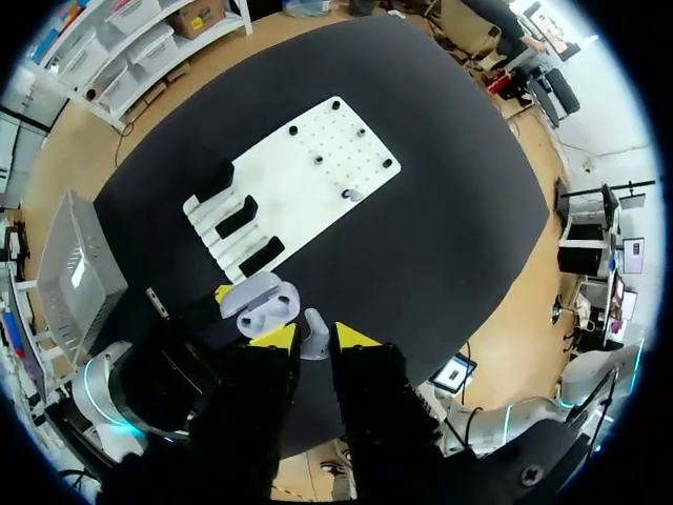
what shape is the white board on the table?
Roughly rectangular with rounded corners
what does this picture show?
A fisheye view of a robot gripper working at a black table with a small grey part between its fingers and a white pegged board nearby.
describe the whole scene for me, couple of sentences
A gripper with yellow-tipped fingers is holding a small grey earbud-shaped piece over a black table, next to an open grey case. A white board with pegs and slots lies on the table, with a grey plastic basket off to the left. Around the table are robot arms with glowing cyan rings, storage shelves and a cluttered room with a wood-coloured floor.
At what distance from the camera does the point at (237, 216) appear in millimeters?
267 mm.
